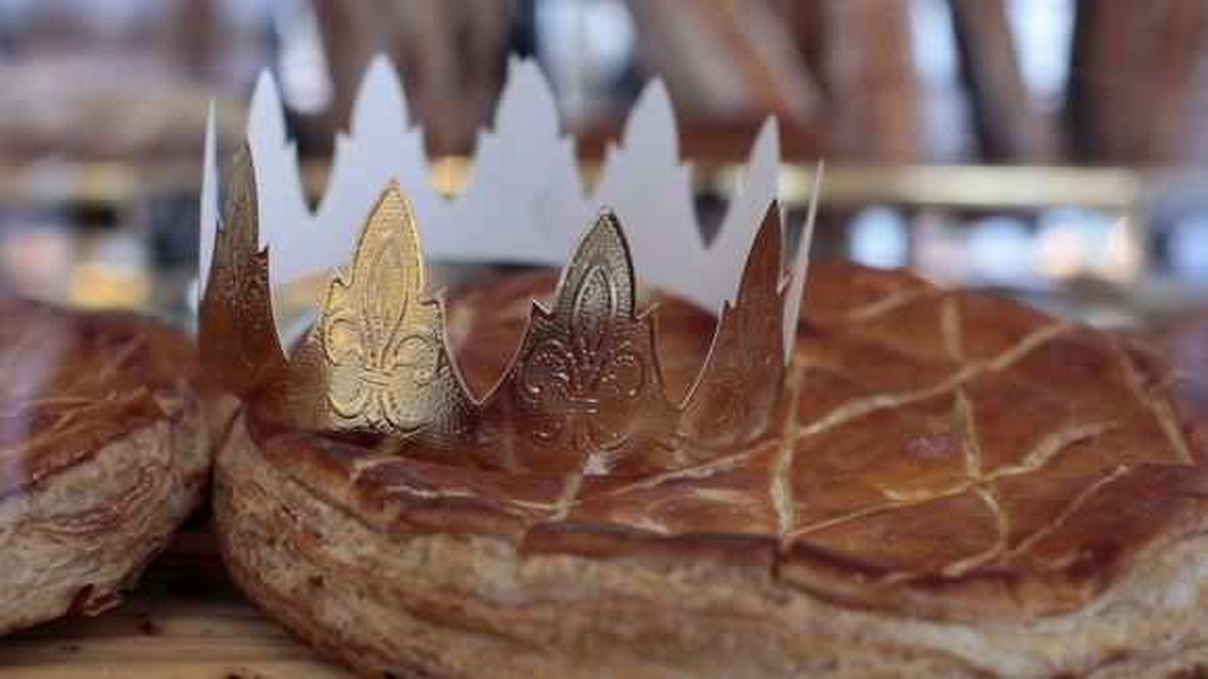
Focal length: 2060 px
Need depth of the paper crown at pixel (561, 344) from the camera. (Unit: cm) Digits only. 59.8
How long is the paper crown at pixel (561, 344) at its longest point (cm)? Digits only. 17.5
